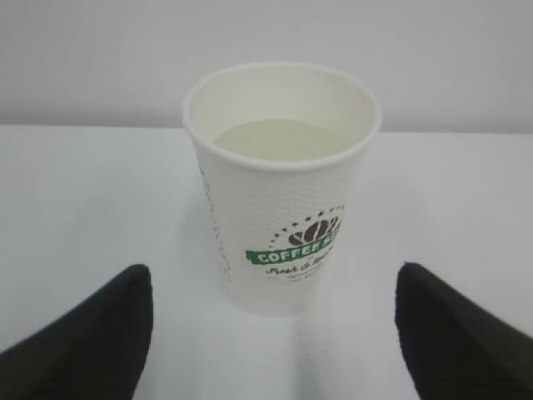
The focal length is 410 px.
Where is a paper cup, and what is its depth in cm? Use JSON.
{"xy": [278, 210], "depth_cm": 16.3}
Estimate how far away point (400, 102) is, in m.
0.402
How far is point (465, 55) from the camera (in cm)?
37.0
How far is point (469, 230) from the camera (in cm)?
29.4
